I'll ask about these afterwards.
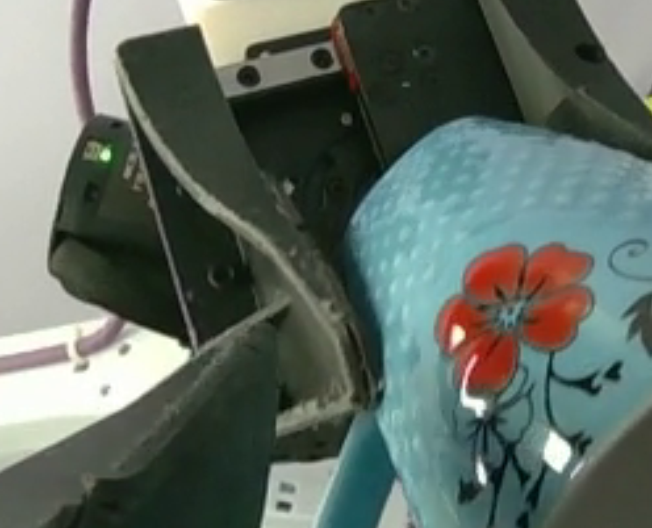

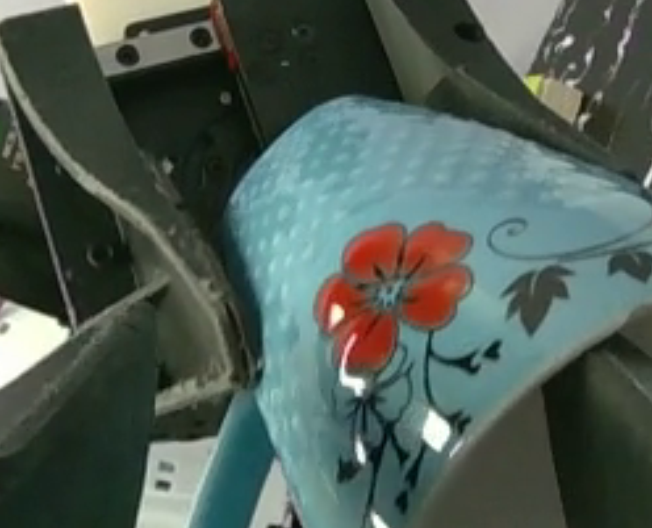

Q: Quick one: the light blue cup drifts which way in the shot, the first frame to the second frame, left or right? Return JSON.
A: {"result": "left"}
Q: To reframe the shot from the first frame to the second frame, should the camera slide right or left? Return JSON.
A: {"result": "right"}
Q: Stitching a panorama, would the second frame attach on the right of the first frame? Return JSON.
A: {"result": "yes"}
